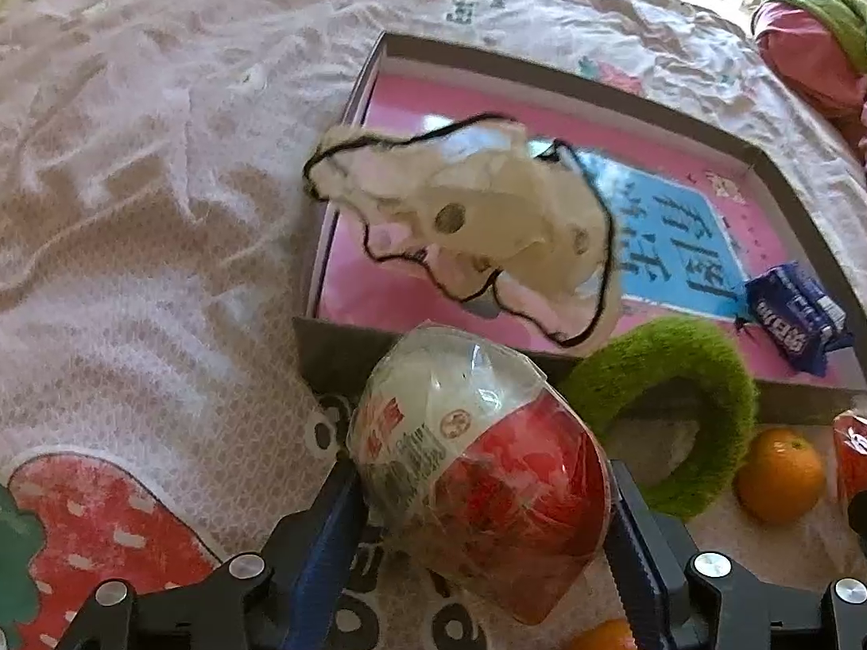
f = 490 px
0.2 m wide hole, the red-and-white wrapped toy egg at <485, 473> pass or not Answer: yes
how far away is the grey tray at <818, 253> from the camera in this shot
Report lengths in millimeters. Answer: 277 mm
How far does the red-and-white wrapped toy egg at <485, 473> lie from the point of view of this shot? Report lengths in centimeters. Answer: 9.1 cm
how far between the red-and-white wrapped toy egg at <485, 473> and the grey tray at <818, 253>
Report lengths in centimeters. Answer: 30.7 cm
